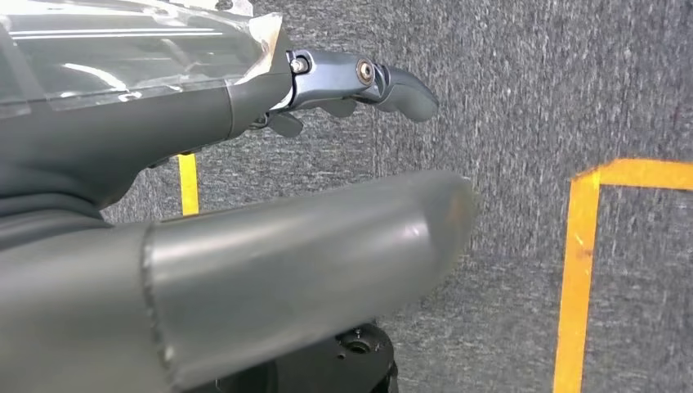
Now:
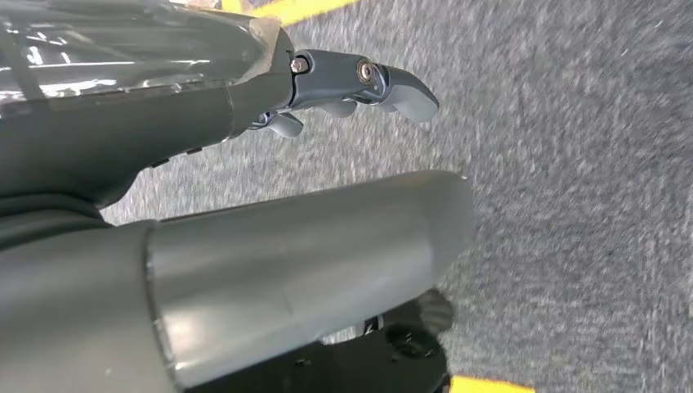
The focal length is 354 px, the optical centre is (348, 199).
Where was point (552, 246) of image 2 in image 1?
[480, 279]
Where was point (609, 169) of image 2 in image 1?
[528, 216]
